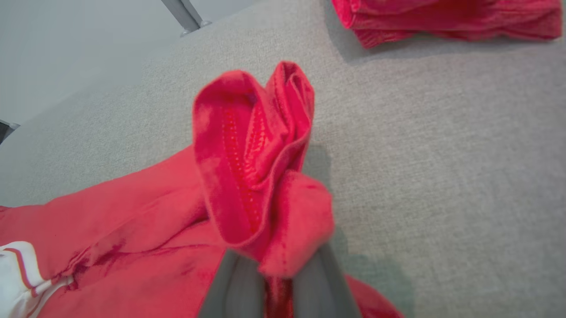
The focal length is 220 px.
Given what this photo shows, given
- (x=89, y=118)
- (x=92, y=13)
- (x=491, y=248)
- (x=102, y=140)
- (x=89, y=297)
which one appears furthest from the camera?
(x=92, y=13)

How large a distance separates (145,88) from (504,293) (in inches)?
15.21

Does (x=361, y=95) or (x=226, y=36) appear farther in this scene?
(x=226, y=36)

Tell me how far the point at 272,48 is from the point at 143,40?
24.62 inches

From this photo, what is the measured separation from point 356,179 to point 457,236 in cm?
6.2

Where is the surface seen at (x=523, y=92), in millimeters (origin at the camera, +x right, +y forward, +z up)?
(156, 132, 42)

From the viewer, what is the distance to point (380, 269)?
4.82 inches

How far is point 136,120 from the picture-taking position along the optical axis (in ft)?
0.845

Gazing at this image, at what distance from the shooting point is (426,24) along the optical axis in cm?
15.2

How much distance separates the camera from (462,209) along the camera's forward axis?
0.120m

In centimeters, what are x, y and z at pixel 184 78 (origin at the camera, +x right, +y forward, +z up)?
(-12.0, 26.5, 9.7)

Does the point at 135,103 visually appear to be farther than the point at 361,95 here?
Yes

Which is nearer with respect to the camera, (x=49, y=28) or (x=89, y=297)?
(x=89, y=297)

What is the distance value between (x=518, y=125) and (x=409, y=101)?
63 mm

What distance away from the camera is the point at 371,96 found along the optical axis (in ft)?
0.542

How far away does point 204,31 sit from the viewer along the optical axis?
1.060 ft

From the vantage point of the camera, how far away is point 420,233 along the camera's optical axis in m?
0.123

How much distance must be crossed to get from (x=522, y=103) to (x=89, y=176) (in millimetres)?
393

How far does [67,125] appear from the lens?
0.335m

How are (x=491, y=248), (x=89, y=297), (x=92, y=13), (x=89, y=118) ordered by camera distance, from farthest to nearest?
(x=92, y=13) → (x=89, y=118) → (x=89, y=297) → (x=491, y=248)

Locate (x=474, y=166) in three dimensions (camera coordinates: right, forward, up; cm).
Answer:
(11.4, 12.5, -0.5)

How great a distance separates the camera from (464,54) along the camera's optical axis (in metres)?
0.155

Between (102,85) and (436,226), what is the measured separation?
49.0cm
